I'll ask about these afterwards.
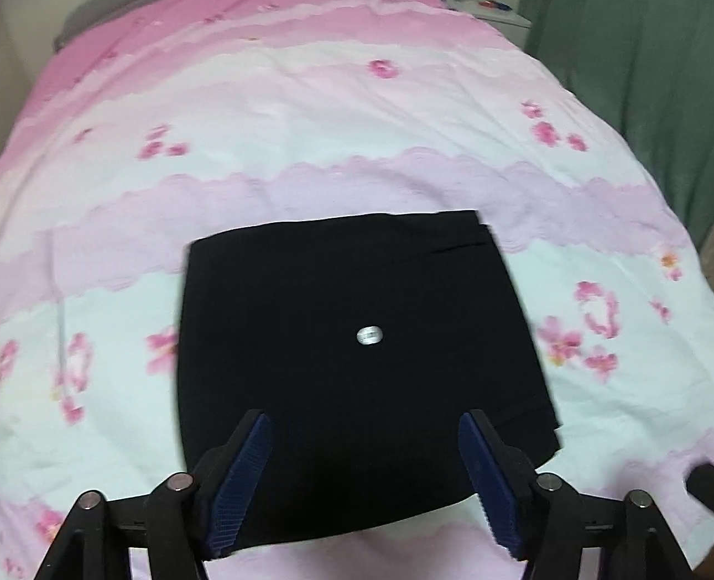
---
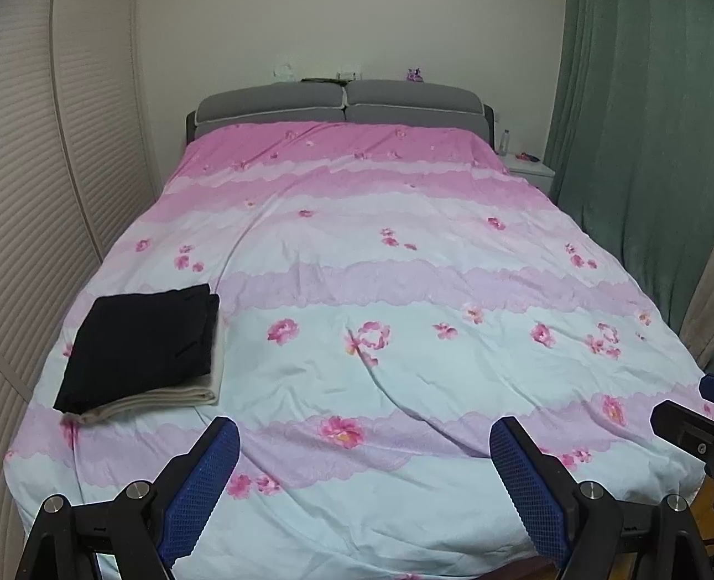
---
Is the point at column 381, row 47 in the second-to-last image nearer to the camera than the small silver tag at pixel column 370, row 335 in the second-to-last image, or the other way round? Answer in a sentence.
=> Weighing the small silver tag at pixel column 370, row 335 in the second-to-last image against the point at column 381, row 47 in the second-to-last image for camera distance, the nearer is the small silver tag at pixel column 370, row 335 in the second-to-last image.
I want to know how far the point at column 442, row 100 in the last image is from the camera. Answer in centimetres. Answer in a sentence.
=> Along the camera's viewing axis, the point at column 442, row 100 in the last image is 179.3 cm out.
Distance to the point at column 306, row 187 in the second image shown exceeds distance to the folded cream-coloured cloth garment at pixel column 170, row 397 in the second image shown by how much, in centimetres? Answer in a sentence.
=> The point at column 306, row 187 in the second image shown is more remote from the camera than the folded cream-coloured cloth garment at pixel column 170, row 397 in the second image shown by 61.6 cm.
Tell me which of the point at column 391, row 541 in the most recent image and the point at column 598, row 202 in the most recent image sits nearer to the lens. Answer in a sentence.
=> Comparing the point at column 391, row 541 in the most recent image and the point at column 598, row 202 in the most recent image, the smaller distance from the camera belongs to the point at column 391, row 541 in the most recent image.
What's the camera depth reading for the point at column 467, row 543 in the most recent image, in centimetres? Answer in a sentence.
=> The photo places the point at column 467, row 543 in the most recent image at a depth of 33.5 cm.
